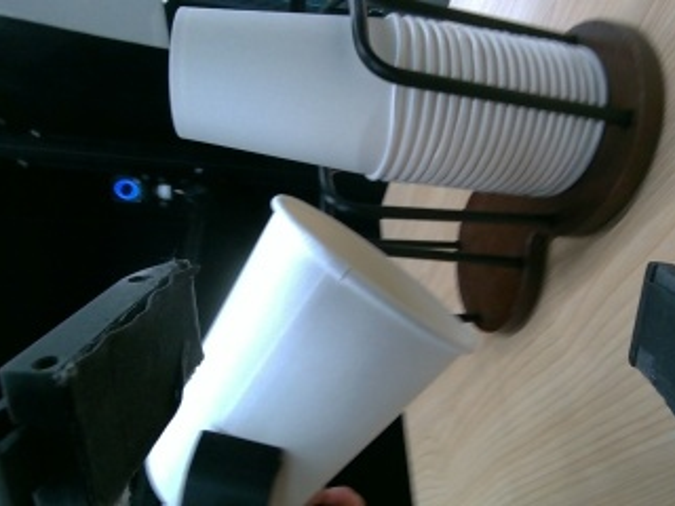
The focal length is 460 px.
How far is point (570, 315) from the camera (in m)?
0.240
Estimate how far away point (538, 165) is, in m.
0.211
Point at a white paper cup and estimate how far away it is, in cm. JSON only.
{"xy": [336, 338], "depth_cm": 11.8}
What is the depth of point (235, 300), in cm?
13.5
